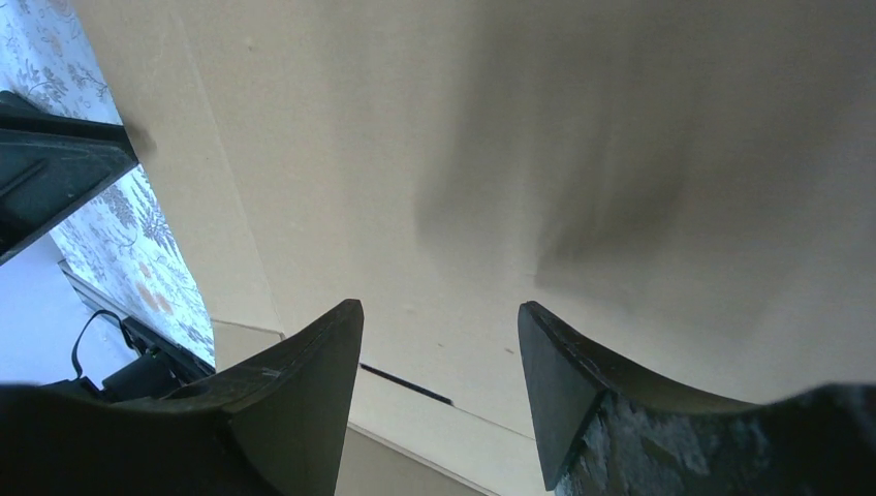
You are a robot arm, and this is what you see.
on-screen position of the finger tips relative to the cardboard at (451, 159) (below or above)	below
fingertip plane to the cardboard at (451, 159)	4 cm
